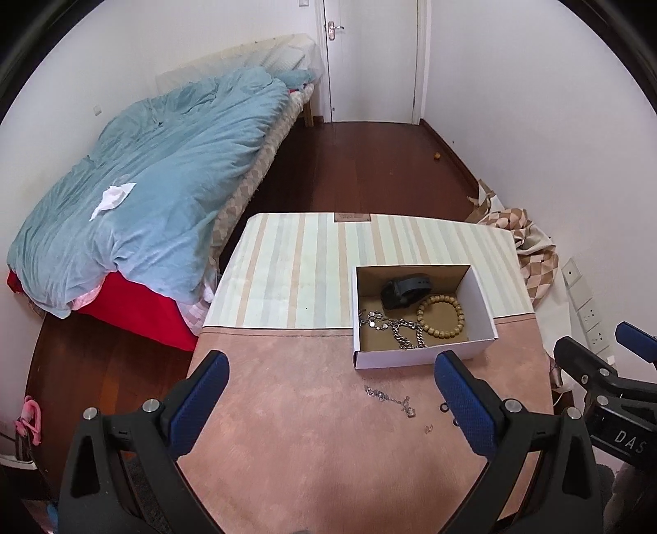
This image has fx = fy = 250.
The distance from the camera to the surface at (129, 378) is 71 centimeters.
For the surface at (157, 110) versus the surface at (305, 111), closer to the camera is the surface at (157, 110).
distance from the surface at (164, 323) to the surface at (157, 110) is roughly 174 centimeters
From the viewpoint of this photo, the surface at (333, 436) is 27 centimeters away.
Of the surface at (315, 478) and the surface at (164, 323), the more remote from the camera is the surface at (164, 323).
